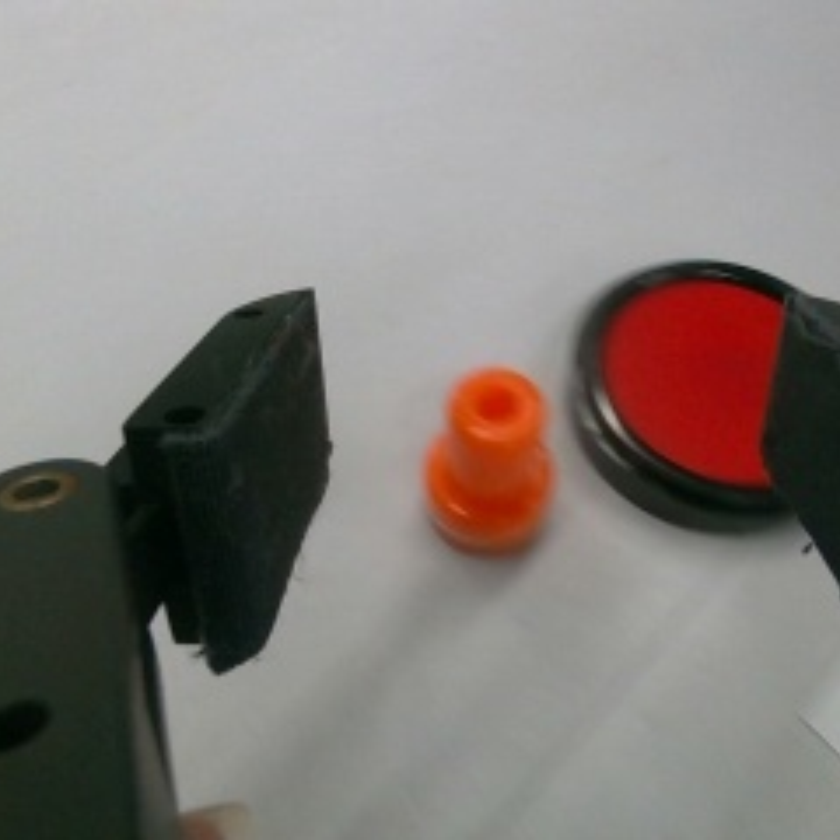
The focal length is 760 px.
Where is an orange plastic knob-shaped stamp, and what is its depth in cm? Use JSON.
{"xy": [488, 467], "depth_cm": 14.4}
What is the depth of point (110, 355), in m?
0.176
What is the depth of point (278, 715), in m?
0.137
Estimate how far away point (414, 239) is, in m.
0.202
